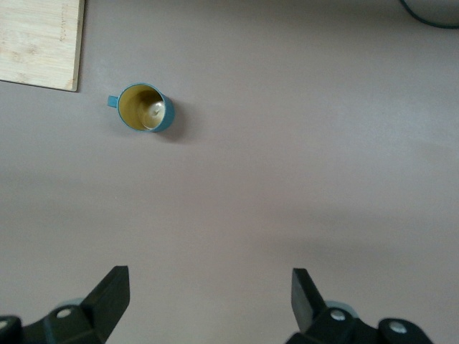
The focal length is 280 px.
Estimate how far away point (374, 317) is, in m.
0.618
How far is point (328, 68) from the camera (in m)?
0.550
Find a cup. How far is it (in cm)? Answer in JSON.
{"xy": [145, 110], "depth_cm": 55.8}
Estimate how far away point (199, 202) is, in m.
0.583
